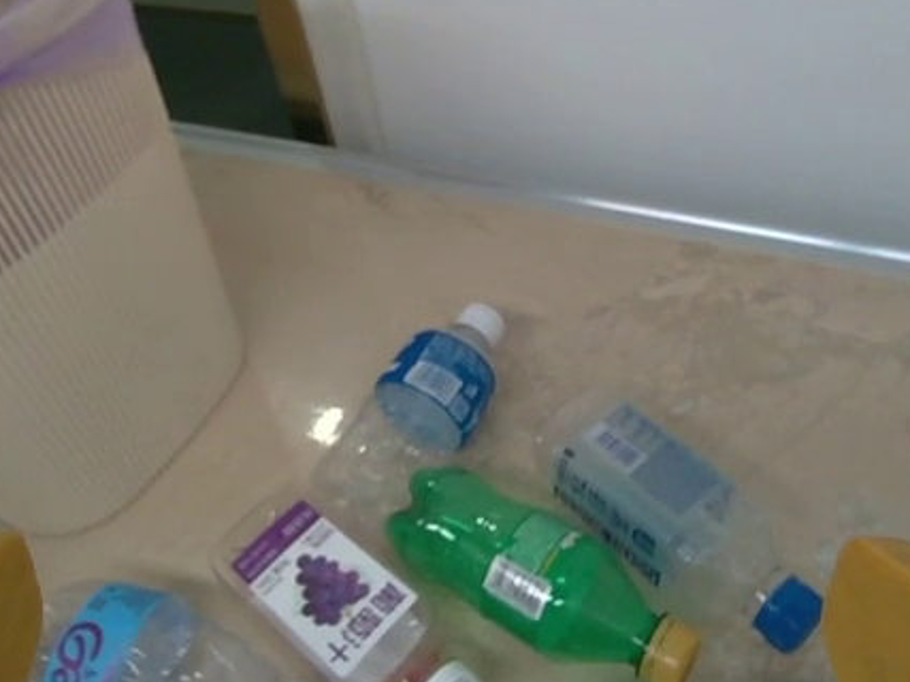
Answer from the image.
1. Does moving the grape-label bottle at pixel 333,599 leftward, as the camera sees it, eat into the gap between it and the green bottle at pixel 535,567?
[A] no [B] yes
[A] no
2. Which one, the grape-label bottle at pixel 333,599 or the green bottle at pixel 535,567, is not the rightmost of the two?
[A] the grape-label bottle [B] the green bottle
[A] the grape-label bottle
